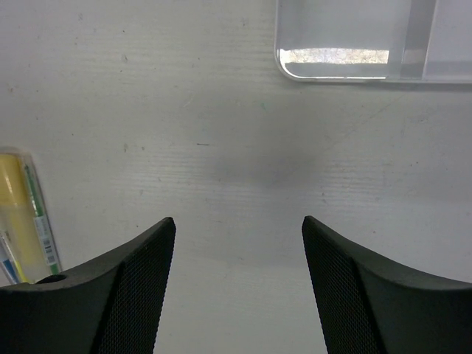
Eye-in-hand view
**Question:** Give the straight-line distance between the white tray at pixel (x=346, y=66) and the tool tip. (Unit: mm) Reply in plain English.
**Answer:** From the end effector fingertips to the white tray at pixel (x=346, y=66) it is 120 millimeters.

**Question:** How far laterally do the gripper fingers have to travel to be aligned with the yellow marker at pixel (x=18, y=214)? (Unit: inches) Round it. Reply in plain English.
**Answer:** Measured left/right from the fingertips, the yellow marker at pixel (x=18, y=214) sits 7 inches left.

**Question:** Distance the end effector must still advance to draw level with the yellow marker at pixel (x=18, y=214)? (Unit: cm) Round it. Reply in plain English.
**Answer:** Depth-wise, along the approach, the yellow marker at pixel (x=18, y=214) lies in front of the fingers by 5 centimeters.

